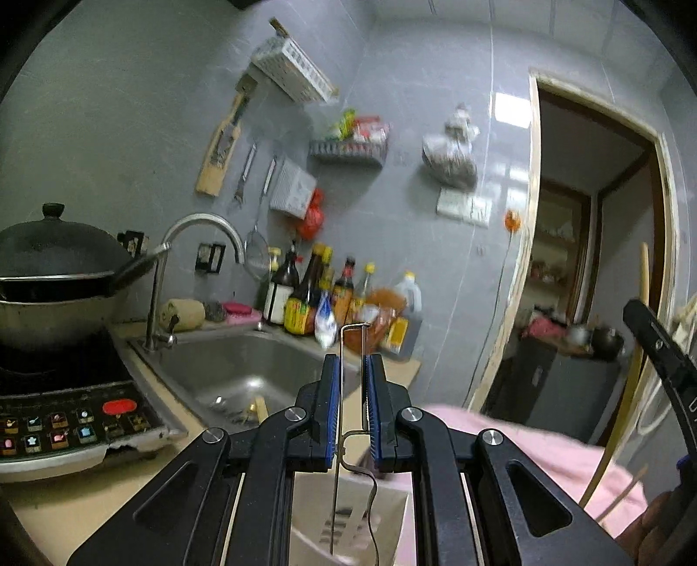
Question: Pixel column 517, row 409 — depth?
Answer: 111.5 cm

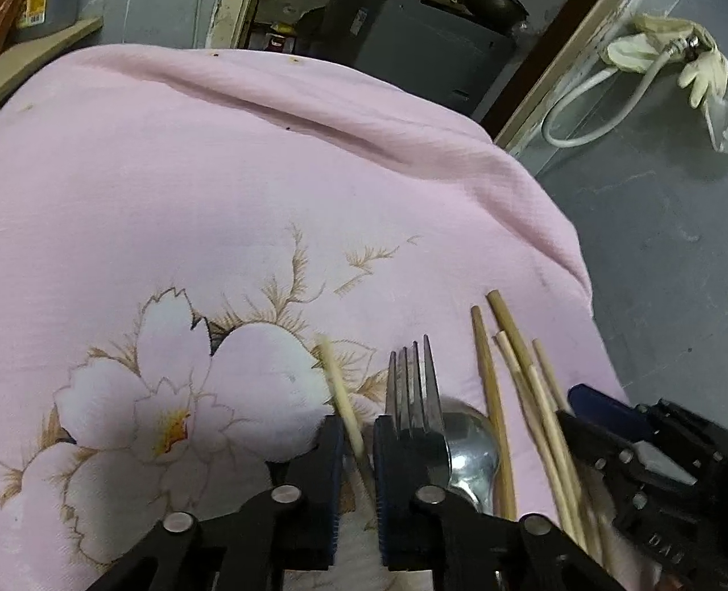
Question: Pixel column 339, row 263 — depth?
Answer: 16.0 cm

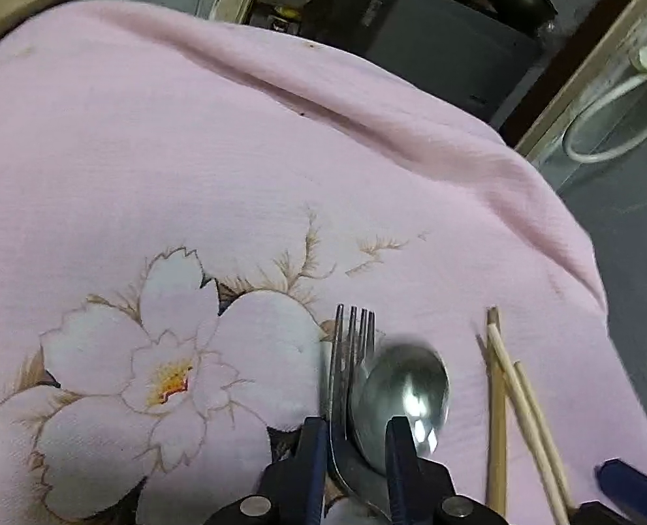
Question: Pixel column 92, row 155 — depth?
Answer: 15.8 cm

